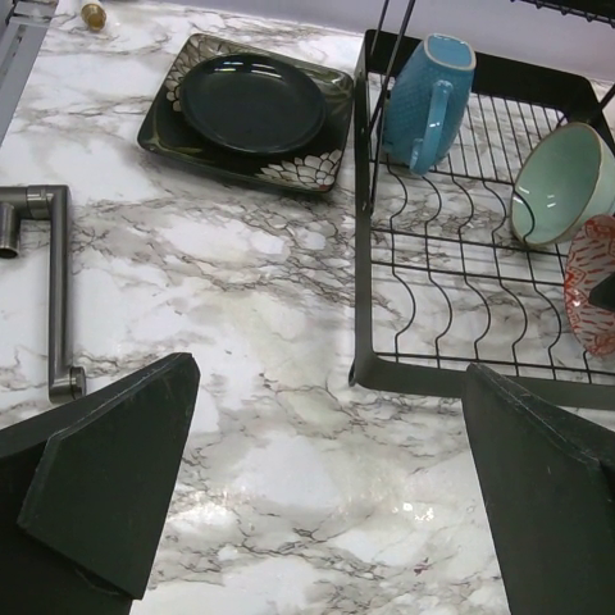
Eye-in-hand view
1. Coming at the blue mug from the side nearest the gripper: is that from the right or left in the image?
left
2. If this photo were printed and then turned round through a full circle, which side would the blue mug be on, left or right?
right
